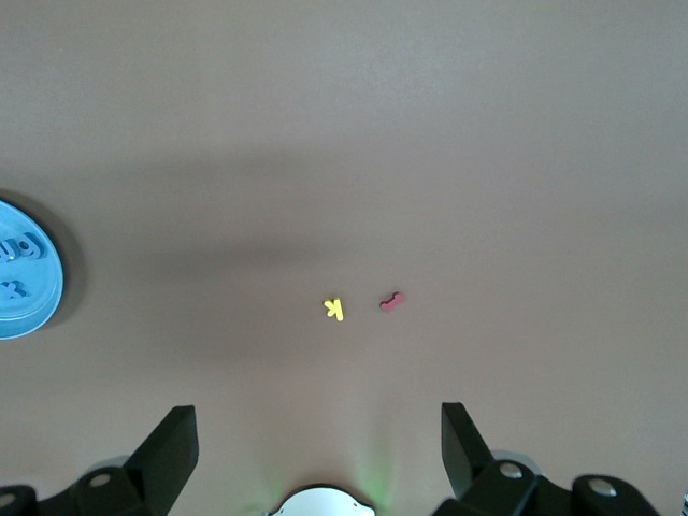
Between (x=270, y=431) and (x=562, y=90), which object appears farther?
(x=270, y=431)

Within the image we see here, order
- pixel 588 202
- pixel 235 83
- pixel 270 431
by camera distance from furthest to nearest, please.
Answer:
1. pixel 270 431
2. pixel 588 202
3. pixel 235 83

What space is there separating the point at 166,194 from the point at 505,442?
2.141ft

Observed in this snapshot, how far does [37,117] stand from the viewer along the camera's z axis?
0.483 meters

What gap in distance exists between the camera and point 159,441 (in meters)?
0.122

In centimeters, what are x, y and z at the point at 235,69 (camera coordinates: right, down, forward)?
(-12.8, -22.0, 47.9)

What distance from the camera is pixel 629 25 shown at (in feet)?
1.598

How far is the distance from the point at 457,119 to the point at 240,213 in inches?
11.71

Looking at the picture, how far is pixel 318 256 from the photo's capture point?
22.15 inches

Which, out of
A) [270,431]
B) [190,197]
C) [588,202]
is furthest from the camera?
[270,431]

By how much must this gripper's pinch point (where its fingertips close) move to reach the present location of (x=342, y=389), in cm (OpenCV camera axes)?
(0.4, 14.0, 47.4)

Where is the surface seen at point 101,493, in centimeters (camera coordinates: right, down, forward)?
(-5.8, 5.6, 9.8)

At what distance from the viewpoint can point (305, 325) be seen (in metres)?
0.597

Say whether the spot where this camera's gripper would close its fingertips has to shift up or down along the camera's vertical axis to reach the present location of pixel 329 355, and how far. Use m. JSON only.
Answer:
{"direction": "down", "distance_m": 0.082}

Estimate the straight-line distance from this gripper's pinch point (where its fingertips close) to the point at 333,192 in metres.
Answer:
0.398

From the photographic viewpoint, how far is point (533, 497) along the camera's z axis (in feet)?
0.316

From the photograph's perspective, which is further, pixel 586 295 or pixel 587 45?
pixel 586 295

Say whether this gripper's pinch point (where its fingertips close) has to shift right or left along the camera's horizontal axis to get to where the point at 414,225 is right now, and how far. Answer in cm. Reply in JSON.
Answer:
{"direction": "right", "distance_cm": 10.1}

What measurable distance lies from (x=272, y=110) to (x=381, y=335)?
1.119 feet

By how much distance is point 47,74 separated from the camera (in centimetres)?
46.8

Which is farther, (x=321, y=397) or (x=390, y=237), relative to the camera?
(x=321, y=397)

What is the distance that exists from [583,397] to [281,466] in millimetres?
507

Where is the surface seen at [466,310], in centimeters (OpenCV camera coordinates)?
(17.3, 7.3, 60.4)

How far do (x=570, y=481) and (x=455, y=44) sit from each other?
29.31 inches

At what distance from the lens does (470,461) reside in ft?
0.371

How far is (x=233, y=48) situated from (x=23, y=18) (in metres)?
0.224

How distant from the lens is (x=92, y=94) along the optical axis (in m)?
0.478
